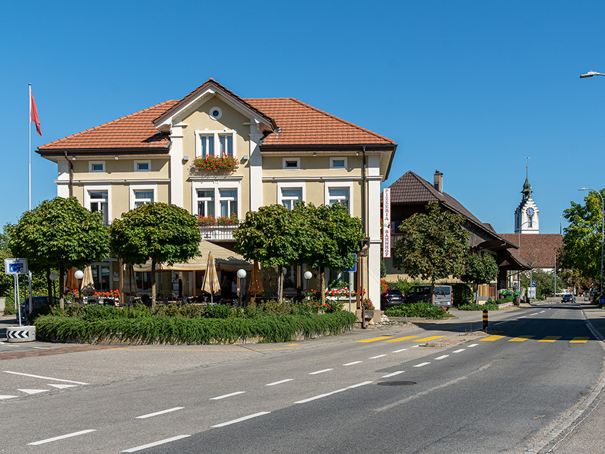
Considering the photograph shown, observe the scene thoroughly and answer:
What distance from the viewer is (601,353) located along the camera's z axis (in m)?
18.0

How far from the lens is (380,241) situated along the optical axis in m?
32.2

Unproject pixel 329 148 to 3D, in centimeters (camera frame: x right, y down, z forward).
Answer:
(133, -390, 3130)

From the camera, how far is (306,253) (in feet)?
84.0

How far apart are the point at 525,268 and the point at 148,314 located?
62.8 metres

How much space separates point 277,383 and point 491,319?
29.0 m

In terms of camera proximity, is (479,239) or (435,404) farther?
(479,239)

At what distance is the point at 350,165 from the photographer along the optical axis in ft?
104

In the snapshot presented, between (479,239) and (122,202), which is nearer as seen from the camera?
(122,202)

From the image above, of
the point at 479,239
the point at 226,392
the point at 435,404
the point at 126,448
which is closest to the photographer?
the point at 126,448

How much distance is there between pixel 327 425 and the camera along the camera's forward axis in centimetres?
862

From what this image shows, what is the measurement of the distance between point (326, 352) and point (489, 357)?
4916 millimetres

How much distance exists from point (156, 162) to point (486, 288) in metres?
42.0

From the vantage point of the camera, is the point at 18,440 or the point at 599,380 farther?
the point at 599,380

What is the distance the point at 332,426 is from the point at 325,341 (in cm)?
1428

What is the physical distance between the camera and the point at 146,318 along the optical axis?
21.0 m

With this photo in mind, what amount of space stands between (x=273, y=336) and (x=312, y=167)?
40.5 feet

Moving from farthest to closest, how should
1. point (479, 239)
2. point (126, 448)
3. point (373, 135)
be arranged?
point (479, 239), point (373, 135), point (126, 448)

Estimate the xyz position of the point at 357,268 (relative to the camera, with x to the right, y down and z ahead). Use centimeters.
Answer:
(278, 209, 3166)

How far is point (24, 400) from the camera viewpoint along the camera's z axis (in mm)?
11708

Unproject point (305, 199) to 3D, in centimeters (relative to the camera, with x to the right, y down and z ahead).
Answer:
(14, -142, 3197)

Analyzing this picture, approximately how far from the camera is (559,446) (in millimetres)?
7321

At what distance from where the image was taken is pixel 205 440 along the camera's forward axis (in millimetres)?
7870
